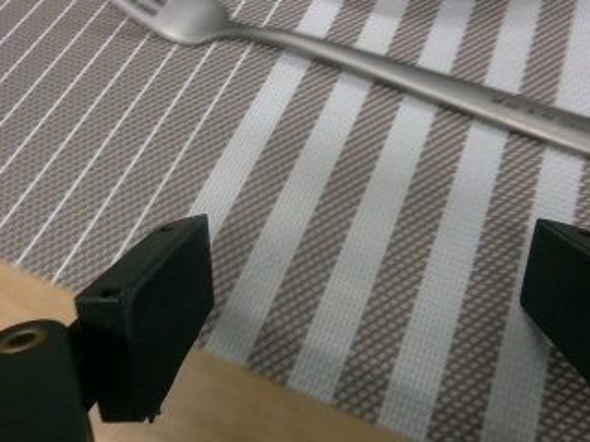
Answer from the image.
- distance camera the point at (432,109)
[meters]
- The camera is 0.123 meters from the point at (432,109).
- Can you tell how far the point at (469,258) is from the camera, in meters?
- Roughly 0.103 meters from the viewpoint.
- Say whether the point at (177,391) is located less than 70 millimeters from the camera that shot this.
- no
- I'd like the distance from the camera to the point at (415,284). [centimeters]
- Roughly 10.2 centimeters.
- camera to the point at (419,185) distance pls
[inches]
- The camera is 4.5 inches from the point at (419,185).
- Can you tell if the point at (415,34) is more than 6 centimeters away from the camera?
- yes
